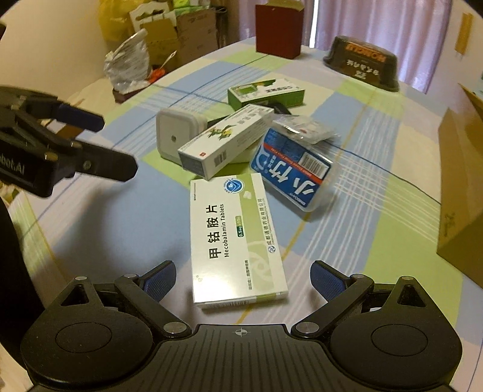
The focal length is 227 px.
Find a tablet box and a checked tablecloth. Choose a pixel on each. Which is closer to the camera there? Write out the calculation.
Tablet box: pixel (238, 238), depth ≈ 17.9 cm
Checked tablecloth: pixel (121, 217), depth ≈ 22.3 cm
Depths: 17.9 < 22.3
Answer: tablet box
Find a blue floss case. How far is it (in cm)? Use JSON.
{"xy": [289, 173], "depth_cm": 20.4}
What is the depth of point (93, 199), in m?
0.238
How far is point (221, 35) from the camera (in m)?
1.385
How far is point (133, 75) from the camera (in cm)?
89.2
